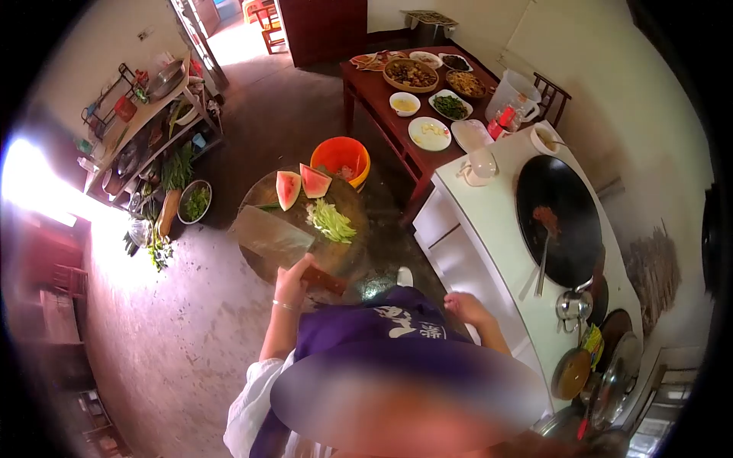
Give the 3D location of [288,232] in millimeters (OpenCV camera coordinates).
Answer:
(-164, -21, 501)

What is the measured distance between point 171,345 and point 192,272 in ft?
2.275

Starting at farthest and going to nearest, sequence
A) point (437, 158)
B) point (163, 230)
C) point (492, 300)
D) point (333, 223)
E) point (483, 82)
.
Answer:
point (163, 230), point (483, 82), point (437, 158), point (492, 300), point (333, 223)

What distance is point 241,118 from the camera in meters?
1.560

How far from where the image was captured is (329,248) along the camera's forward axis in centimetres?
64.6

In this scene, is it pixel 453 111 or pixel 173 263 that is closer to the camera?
pixel 453 111

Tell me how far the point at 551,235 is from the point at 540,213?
0.121 meters

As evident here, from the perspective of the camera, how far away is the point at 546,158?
709 mm

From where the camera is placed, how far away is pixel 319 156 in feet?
3.860

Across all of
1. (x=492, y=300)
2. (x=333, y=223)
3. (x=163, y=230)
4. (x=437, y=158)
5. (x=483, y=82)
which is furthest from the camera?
(x=163, y=230)

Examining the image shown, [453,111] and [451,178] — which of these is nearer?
[451,178]

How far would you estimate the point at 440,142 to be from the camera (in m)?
0.836

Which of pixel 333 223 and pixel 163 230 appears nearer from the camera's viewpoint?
pixel 333 223

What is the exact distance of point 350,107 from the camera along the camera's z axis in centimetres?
120.4

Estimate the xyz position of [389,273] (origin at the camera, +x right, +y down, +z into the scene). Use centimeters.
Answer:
(16.8, 19.3, 145.7)

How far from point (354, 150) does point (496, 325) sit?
1031 mm

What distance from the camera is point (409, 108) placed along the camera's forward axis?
83.9cm

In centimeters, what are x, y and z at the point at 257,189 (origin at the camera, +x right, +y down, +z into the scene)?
(-33.9, -16.9, 68.8)

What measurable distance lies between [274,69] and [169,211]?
1741 millimetres

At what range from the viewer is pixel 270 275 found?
61.8cm

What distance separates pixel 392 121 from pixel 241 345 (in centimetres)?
160.7

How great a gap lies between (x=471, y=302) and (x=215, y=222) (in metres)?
1.705

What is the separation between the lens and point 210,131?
1398 millimetres
